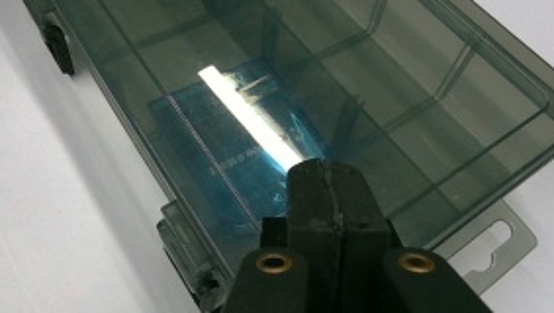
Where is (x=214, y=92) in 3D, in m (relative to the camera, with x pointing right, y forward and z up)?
(-0.024, 0.164, 0.024)

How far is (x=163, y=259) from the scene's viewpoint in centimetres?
15.0

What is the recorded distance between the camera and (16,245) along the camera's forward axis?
0.486ft

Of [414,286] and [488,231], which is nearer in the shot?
[414,286]

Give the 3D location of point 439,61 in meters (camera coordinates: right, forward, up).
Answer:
(0.073, 0.190, 0.042)

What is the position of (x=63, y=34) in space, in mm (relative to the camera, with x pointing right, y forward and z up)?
(-83, 169, 48)

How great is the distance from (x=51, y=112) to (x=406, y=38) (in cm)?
15.9

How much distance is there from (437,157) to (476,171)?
0.017 m

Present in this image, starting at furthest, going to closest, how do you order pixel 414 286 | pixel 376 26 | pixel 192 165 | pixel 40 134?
pixel 376 26, pixel 40 134, pixel 192 165, pixel 414 286

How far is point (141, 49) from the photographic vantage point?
0.648ft

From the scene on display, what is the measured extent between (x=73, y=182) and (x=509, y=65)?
0.565ft

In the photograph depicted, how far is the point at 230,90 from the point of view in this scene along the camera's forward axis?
16.6 cm

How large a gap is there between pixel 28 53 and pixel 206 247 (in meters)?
0.149

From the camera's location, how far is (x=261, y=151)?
0.151m

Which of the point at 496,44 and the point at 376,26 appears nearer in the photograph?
the point at 496,44

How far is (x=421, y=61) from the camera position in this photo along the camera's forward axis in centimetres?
19.9

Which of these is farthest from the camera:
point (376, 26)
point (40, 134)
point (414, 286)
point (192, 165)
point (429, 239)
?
point (376, 26)

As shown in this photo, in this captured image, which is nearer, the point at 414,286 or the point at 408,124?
the point at 414,286

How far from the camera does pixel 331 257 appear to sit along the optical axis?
0.256 feet

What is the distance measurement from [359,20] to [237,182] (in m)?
0.125

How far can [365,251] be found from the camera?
77 millimetres

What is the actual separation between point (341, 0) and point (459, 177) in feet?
0.361

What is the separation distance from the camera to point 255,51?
0.653 ft
